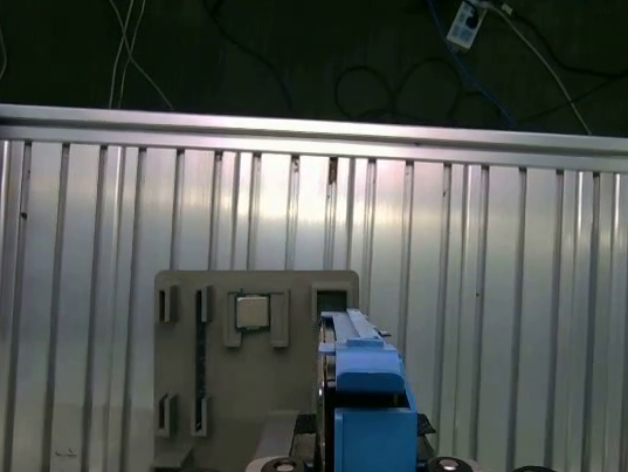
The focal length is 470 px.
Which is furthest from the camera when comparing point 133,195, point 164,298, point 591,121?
point 591,121

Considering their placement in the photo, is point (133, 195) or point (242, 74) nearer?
point (133, 195)

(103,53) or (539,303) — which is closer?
(539,303)

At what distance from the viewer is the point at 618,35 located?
1.358 metres

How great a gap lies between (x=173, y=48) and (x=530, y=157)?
117.9 cm

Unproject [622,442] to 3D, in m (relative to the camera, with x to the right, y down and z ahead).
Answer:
(0.325, 0.216, 0.464)

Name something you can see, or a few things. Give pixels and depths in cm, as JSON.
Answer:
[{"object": "counter", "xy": [519, 321], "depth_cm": 47.5}]

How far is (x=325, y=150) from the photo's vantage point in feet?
1.608

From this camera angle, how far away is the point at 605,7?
4.473 feet

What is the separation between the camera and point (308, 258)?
48.3 cm

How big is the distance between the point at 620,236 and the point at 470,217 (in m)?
0.162

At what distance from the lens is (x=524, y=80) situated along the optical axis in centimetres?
135.1

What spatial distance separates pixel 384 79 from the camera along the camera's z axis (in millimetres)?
1352

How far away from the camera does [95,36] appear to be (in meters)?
1.381

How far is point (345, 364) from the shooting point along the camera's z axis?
119mm

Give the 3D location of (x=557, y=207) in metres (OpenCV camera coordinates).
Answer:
(0.258, -0.030, 0.484)

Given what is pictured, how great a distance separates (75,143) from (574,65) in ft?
4.566

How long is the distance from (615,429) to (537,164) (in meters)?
0.290
